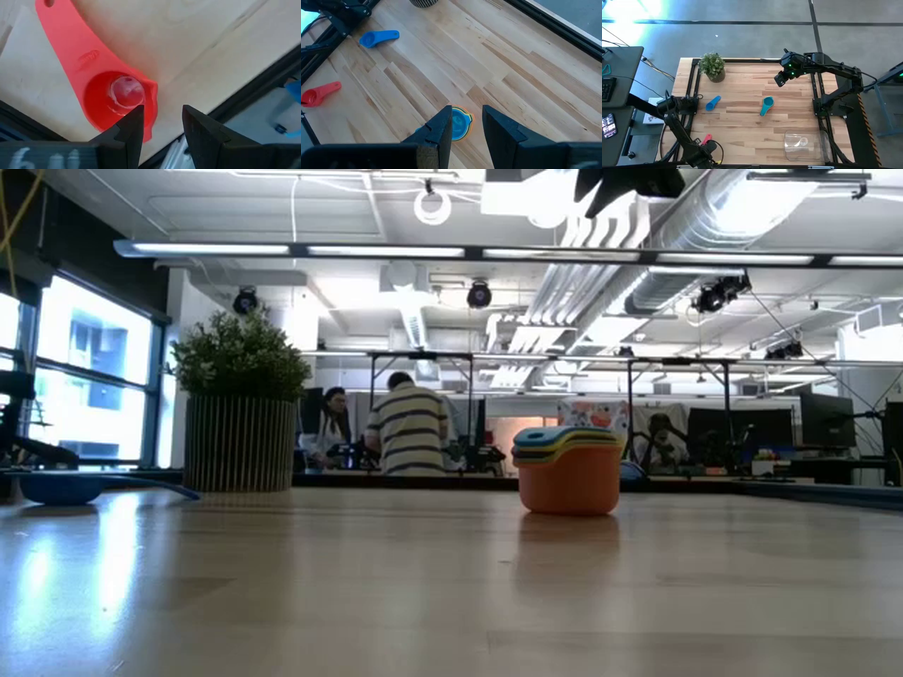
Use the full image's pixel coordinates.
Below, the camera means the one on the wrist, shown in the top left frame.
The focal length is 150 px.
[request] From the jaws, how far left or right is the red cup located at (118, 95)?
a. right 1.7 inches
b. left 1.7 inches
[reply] b
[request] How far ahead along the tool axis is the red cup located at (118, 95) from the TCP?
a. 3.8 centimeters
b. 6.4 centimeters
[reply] a
